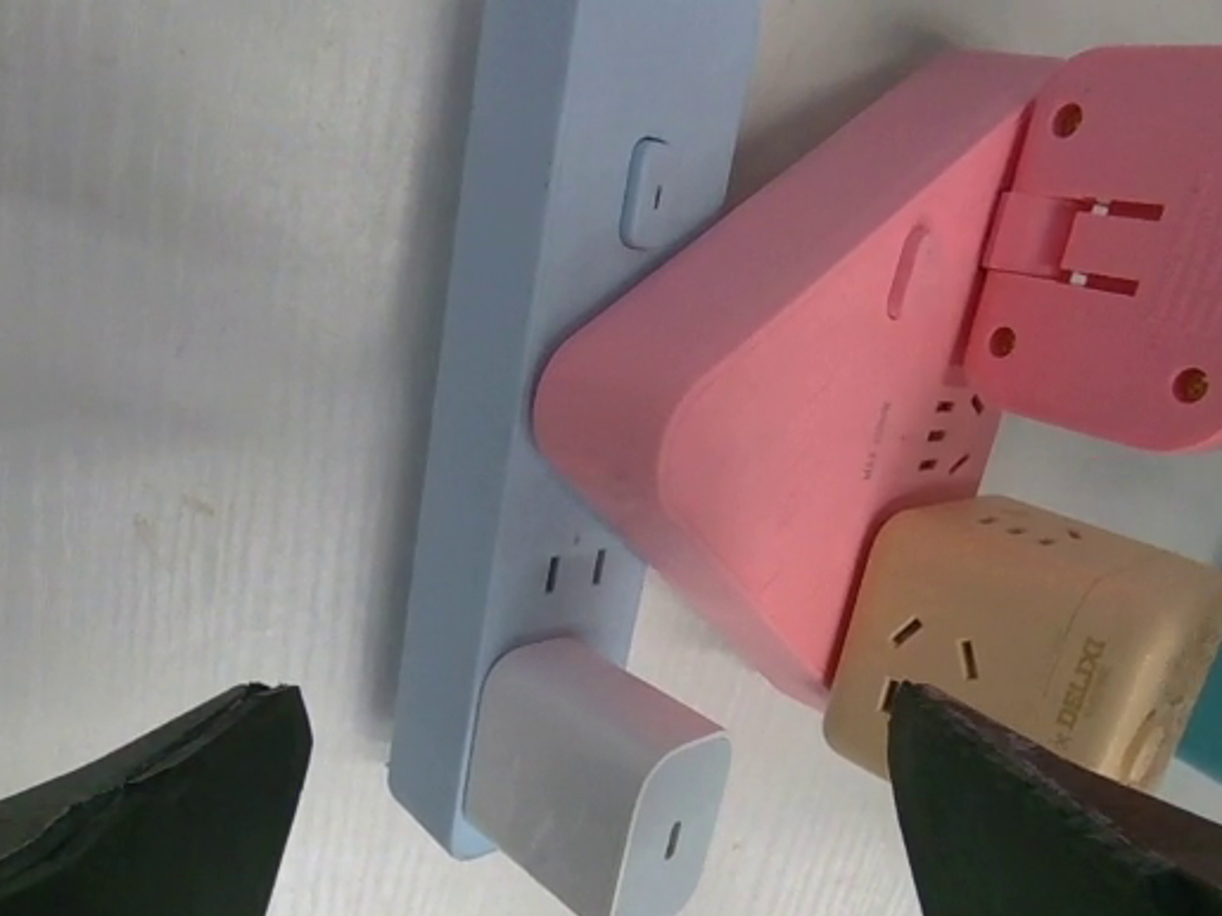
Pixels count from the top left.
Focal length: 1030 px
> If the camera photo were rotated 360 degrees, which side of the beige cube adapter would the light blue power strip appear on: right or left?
Left
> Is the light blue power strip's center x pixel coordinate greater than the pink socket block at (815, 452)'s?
No
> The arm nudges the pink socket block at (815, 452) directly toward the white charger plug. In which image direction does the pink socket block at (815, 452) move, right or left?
Left
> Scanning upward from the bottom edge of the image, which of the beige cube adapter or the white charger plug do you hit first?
The white charger plug
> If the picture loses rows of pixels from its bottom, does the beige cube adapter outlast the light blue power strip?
No
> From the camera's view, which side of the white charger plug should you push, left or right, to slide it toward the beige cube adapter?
Left
